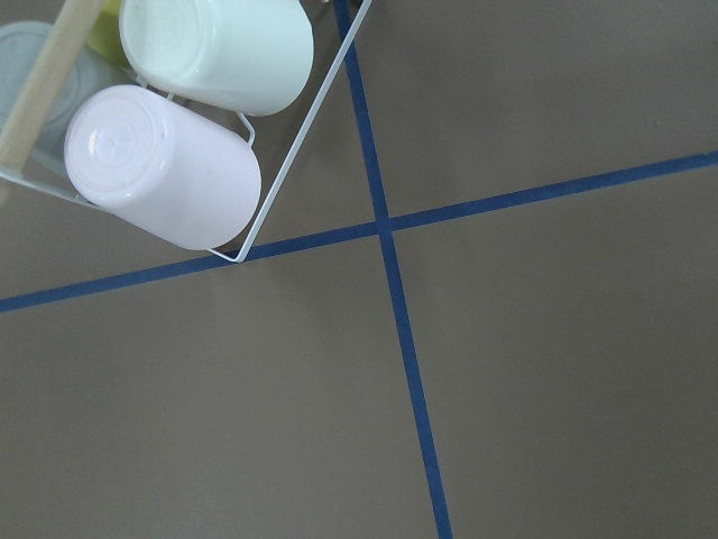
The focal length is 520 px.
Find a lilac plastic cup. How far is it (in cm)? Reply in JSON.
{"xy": [163, 168], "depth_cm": 23.6}
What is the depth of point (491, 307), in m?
0.379
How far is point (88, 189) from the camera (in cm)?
23.6
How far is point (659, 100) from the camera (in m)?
0.374
